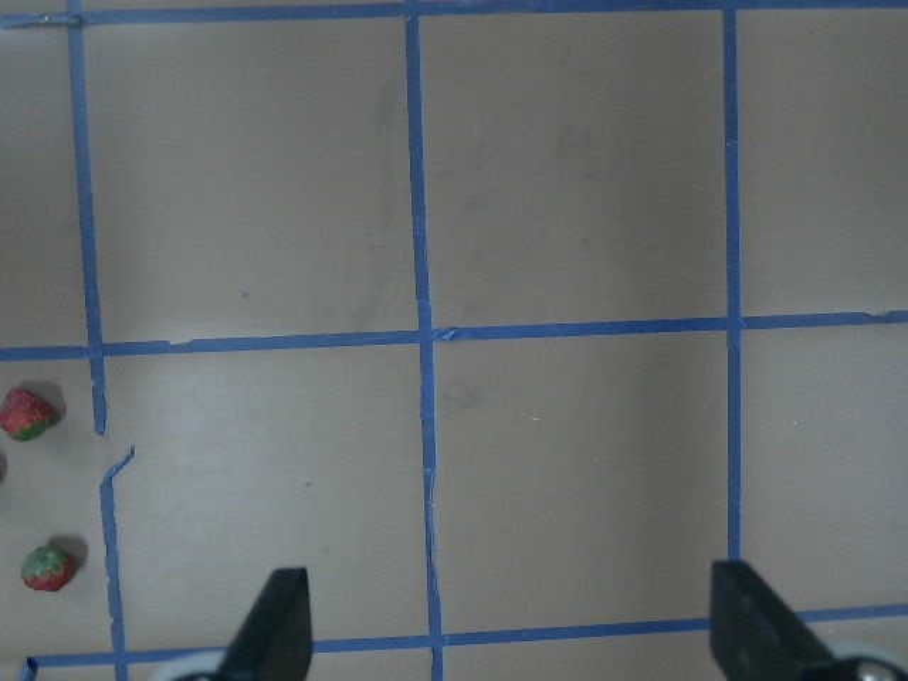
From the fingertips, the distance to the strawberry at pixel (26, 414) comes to 450 mm.
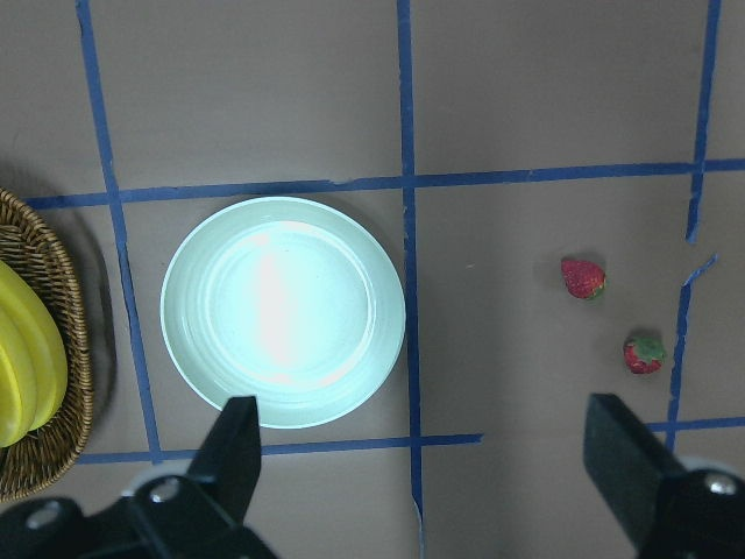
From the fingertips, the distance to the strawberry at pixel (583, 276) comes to 323 mm.
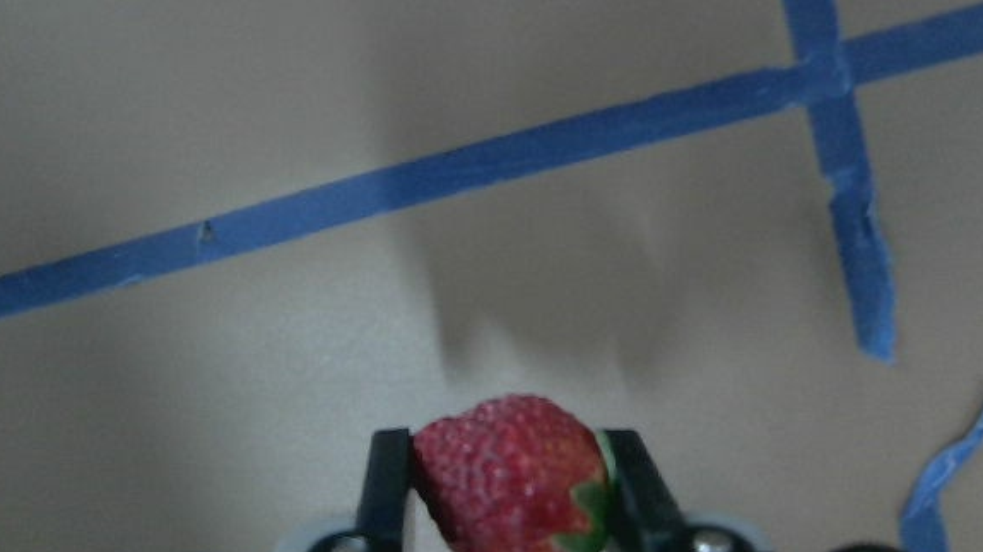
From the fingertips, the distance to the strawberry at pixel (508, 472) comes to 34 mm.
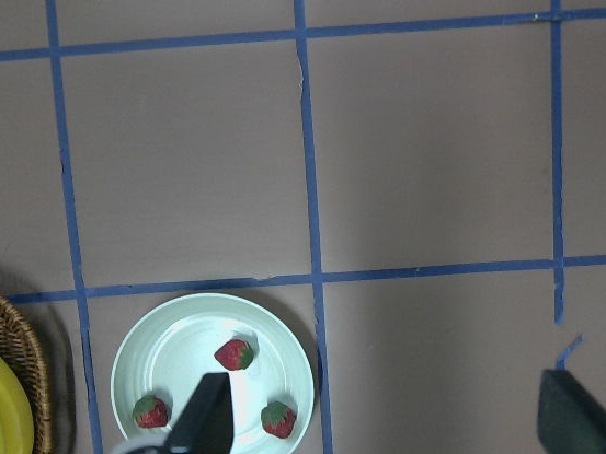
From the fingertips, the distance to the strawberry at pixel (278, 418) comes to 359 mm.
